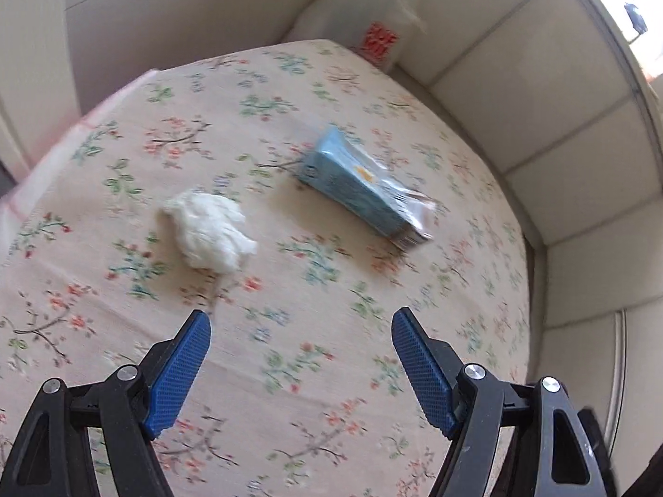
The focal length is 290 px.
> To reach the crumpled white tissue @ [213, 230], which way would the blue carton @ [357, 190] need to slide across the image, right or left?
Left.
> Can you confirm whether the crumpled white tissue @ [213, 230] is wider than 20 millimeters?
Yes.
